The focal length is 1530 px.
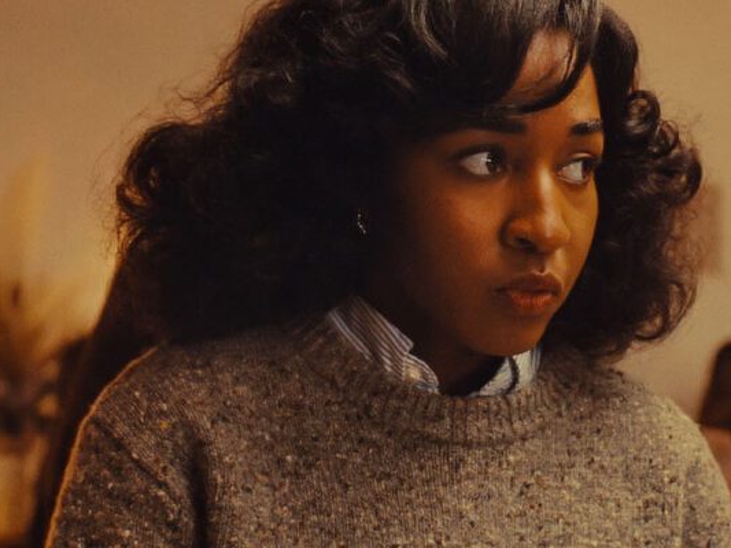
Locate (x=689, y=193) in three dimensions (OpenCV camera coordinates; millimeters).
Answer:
(257, -64, 1202)

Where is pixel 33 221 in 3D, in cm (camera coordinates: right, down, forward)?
(-102, -16, 481)

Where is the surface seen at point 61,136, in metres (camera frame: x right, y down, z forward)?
(-0.94, -0.43, 4.83)

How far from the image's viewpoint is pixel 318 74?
1.04 m

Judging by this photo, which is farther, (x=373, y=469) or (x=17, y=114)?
(x=17, y=114)

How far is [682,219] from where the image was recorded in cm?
123

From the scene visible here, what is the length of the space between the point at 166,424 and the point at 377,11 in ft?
1.02

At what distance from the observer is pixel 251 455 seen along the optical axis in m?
1.05

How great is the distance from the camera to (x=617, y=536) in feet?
3.67

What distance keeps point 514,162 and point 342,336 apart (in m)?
0.19

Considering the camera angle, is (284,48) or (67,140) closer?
(284,48)

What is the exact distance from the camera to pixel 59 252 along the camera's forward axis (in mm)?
4839

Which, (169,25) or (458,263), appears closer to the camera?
(458,263)

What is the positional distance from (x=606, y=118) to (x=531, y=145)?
0.14 m

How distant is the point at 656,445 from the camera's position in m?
1.18

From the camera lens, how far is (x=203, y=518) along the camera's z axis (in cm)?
104

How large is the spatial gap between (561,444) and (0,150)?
3897mm

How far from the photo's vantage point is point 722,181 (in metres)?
6.17

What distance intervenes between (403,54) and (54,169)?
13.0 ft

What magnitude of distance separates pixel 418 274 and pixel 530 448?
0.58 feet

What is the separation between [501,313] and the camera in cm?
101

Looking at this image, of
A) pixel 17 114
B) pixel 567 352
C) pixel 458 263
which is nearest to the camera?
pixel 458 263

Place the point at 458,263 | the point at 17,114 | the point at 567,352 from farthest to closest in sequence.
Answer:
the point at 17,114 > the point at 567,352 > the point at 458,263
